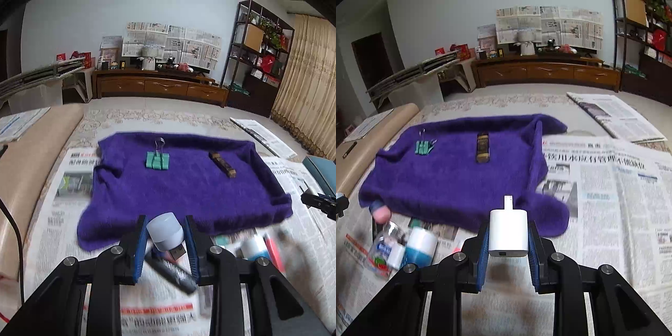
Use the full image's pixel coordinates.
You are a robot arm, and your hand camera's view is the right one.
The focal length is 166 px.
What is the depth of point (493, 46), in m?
1.667
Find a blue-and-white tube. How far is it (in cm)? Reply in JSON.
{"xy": [419, 248], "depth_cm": 15.6}
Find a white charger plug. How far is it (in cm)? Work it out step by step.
Pixel: (508, 234)
Endpoints: (489, 226), (527, 226)
Span in the image = 527 - 489 = 38 px
Real span ≈ 2.5 cm
Depth = focal length × real span / span in the image = 166 × 2.5 / 38 = 10.9 cm
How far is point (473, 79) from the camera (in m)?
1.794
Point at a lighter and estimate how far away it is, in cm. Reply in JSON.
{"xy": [483, 148], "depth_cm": 28.1}
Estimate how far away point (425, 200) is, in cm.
19.2
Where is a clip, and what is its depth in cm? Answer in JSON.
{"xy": [423, 147], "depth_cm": 31.5}
